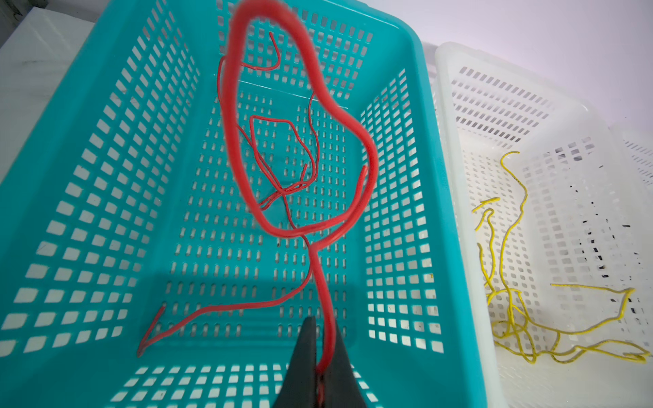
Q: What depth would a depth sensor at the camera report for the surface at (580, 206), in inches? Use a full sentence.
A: The surface at (580, 206) sits 11.7 in from the camera.
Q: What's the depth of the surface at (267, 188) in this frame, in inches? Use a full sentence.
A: From the lens, the surface at (267, 188) is about 9.9 in away.
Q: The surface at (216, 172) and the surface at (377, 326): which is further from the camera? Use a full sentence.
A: Of the surface at (216, 172) and the surface at (377, 326), the one farther from the camera is the surface at (216, 172).
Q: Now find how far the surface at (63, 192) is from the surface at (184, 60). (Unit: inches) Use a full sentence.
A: The 3D distance between the surface at (184, 60) and the surface at (63, 192) comes to 6.5 in.
